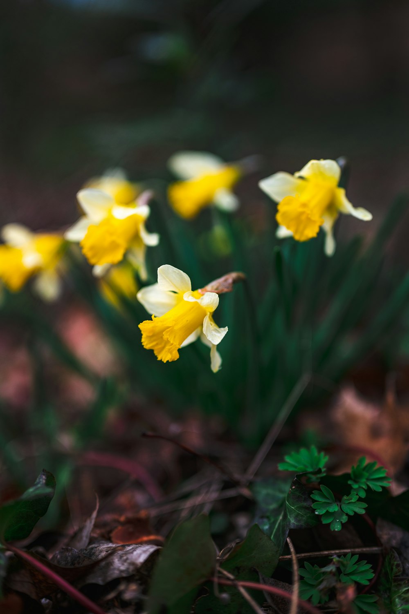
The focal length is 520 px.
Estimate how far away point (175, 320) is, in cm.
25.6
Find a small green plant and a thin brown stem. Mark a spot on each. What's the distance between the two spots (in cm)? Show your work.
Small green plant: at (335, 507), depth ≈ 22.6 cm
Thin brown stem: at (334, 553), depth ≈ 23.3 cm
Offset in the image plane ≈ 2.3 cm
Depth offset = 23.3 - 22.6 = 0.7 cm
Total distance = √(offset in the image plane² + depth offset²) = √(2.3² + 0.7²) = 2.4 cm
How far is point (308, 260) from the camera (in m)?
0.311
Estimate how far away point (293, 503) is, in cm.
23.6
